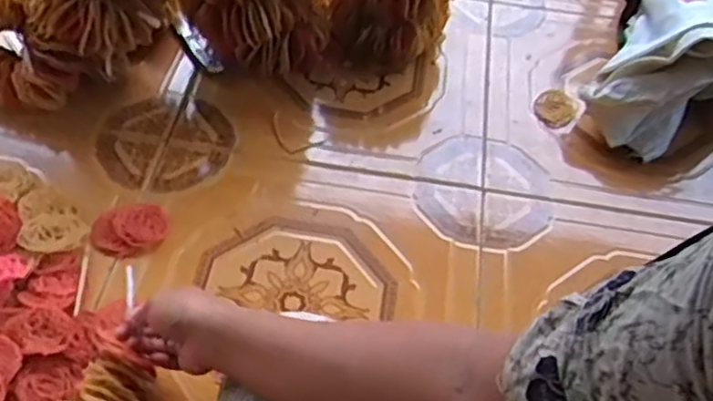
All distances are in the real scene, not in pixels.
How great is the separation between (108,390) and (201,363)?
100mm

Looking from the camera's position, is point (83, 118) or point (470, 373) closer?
point (470, 373)

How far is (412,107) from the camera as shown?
3.253ft

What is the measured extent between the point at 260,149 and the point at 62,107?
0.842 feet

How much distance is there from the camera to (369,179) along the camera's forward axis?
34.82 inches

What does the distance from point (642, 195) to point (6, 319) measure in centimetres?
73.7

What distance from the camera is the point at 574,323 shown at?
1.230 ft

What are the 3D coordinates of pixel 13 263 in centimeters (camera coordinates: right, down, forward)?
(-35.5, 6.6, 74.2)

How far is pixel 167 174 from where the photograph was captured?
34.01 inches

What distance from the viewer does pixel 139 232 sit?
79.6 cm

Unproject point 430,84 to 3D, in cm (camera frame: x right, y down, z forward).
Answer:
(10.5, -16.4, 101.3)

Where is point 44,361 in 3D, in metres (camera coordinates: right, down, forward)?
(-0.301, 0.155, 0.690)

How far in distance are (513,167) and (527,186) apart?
0.032 meters

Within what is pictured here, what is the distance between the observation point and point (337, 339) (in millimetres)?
520

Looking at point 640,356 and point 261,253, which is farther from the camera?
point 261,253

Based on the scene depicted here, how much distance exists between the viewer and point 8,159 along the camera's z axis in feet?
2.868

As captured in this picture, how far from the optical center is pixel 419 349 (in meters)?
0.480

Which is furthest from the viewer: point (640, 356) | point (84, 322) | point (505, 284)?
point (505, 284)

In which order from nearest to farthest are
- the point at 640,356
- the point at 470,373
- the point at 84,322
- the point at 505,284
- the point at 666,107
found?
the point at 640,356, the point at 470,373, the point at 84,322, the point at 505,284, the point at 666,107

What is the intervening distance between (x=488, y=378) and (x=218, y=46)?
63.8cm

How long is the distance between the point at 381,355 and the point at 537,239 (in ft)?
1.282

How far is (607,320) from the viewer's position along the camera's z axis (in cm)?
35.5

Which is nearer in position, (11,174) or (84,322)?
(84,322)
